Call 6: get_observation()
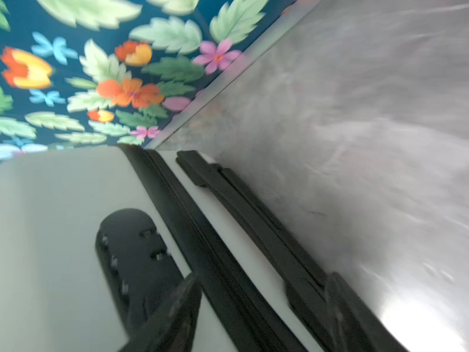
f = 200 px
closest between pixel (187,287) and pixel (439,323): Pixel (187,287).
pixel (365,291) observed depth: 17.5 cm.
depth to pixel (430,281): 13.9 cm.
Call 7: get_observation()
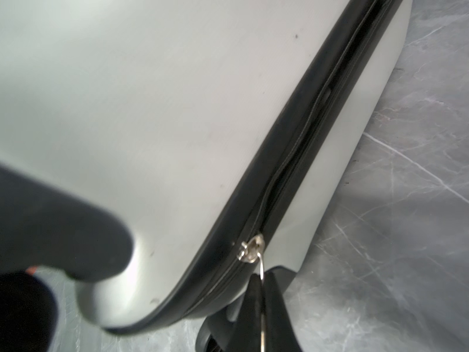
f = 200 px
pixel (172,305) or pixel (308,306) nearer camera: Pixel (172,305).
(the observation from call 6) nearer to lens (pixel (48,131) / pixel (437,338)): Pixel (437,338).
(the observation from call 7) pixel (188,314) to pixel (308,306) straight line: 13.5 cm.
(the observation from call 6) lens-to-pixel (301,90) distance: 19.7 cm.
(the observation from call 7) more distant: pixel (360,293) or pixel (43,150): Pixel (360,293).
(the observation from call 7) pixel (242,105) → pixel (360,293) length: 18.0 cm.
